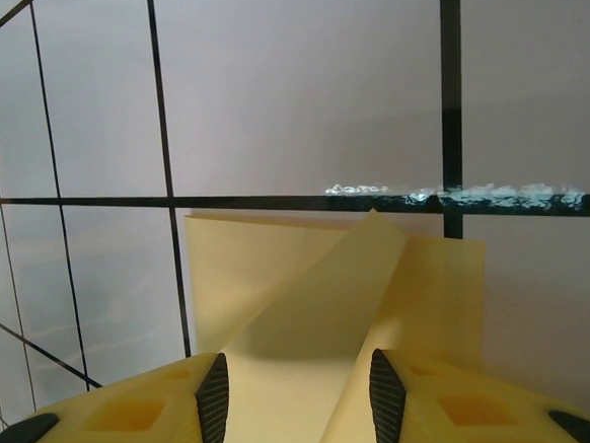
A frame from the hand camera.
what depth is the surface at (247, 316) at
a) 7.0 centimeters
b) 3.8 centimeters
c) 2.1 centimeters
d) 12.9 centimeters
d
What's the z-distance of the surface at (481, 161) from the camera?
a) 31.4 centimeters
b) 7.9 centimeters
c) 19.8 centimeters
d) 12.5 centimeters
b
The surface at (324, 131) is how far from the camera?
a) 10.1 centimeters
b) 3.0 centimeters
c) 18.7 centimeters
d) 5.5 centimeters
a
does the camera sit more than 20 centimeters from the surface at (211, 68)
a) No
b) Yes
a
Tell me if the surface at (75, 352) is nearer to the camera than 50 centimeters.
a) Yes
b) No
a
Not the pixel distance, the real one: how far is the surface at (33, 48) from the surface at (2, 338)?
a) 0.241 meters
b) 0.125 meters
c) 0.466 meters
a
